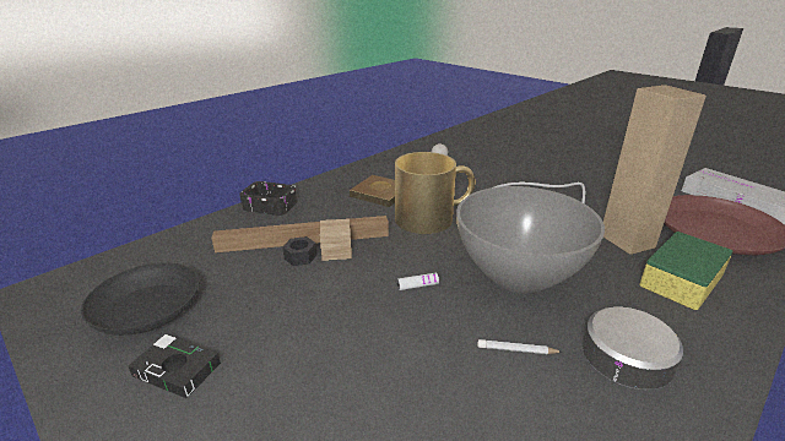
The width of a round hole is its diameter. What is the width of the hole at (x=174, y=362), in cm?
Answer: 2.3
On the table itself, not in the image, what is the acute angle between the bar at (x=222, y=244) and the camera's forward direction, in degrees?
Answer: 80
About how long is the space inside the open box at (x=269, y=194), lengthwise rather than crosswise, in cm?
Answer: 6.6
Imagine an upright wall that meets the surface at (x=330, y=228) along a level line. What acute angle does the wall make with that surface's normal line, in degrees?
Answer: 1
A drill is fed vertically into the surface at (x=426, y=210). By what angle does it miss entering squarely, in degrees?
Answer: 90
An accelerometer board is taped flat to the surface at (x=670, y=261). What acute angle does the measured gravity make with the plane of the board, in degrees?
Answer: 89
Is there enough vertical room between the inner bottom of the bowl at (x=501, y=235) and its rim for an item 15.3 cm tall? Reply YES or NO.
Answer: NO
